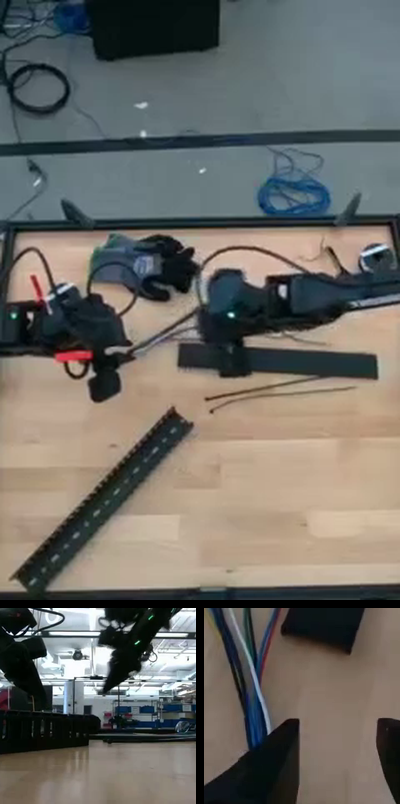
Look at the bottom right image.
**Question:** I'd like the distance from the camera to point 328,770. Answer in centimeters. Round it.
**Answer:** I'd say 19 cm.

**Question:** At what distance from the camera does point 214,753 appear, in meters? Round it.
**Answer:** 0.19 m or so.

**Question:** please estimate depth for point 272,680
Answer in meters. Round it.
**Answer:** The camera is 0.21 m from point 272,680.

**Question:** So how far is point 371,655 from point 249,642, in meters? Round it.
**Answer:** Roughly 0.08 m.

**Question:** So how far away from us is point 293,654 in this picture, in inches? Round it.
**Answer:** Roughly 8 in.

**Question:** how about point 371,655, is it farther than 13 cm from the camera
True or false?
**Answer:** True

